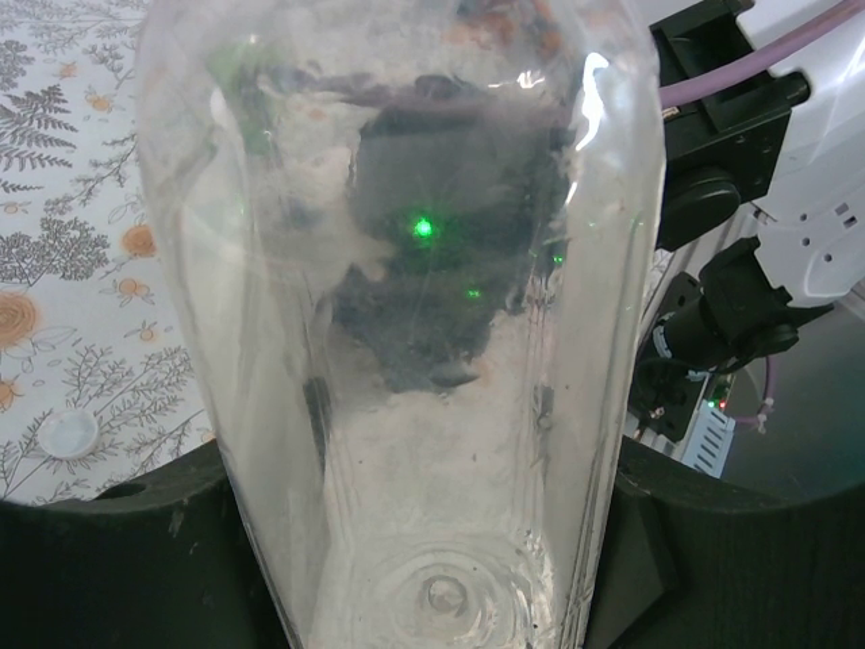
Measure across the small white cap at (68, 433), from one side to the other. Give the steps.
Physical size ≈ 3.1 cm
Edges: (68, 410), (68, 459)
Size in the image = 459 - 410 = 49 px
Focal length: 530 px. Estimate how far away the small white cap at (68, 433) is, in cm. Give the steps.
Distance from the camera = focal length · physical size / size in the image = 530 · 3.1 / 49 = 33.5 cm
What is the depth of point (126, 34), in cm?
49.5
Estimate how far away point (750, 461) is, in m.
0.502
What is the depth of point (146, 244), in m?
0.406
